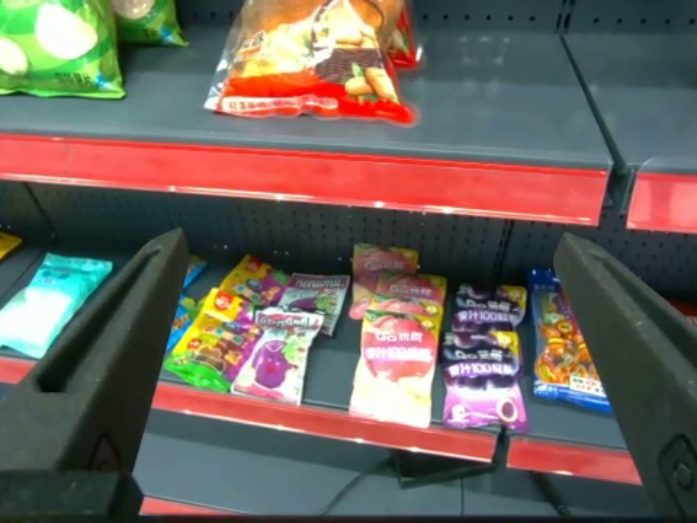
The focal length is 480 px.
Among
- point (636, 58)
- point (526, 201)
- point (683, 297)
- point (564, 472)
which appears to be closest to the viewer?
point (526, 201)

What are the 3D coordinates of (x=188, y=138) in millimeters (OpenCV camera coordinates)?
(-132, -101, 392)

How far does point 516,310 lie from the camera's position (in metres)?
0.74

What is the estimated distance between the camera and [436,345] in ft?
2.25

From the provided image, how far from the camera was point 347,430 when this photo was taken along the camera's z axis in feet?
2.15

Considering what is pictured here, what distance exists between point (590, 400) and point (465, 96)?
44.1cm

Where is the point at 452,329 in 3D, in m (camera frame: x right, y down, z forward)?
(0.158, 0.104, 0.729)

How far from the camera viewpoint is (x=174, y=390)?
0.68 m

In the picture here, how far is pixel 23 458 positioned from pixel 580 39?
624 millimetres

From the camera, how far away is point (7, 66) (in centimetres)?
45.6

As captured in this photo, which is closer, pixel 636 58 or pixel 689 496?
pixel 689 496

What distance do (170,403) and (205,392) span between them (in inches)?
2.55

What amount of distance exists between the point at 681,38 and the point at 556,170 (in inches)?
12.78

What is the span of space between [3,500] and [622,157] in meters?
0.41

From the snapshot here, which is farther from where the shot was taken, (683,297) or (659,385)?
(683,297)

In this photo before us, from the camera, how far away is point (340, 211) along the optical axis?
797 millimetres

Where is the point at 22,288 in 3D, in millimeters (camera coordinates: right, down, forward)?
(-605, 50, 869)

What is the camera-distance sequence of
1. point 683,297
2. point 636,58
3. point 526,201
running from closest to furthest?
point 526,201
point 636,58
point 683,297

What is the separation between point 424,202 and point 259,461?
795 millimetres

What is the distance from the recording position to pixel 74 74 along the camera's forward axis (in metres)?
0.45

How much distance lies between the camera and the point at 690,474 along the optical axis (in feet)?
0.26

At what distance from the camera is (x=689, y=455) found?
0.259 feet

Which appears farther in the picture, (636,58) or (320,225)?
(320,225)
